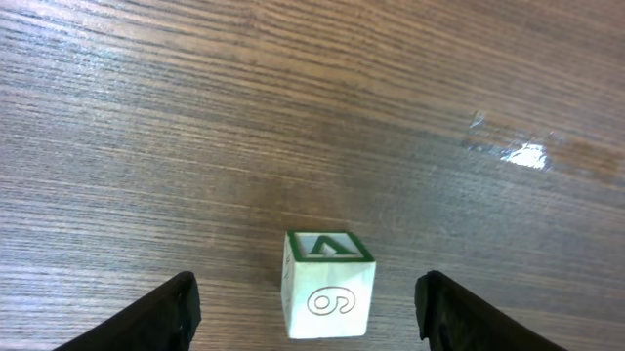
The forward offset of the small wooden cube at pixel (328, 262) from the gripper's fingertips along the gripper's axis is 0.6 inches.
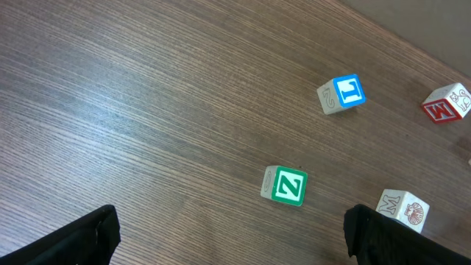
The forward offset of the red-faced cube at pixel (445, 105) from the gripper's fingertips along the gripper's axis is 7.2 inches.
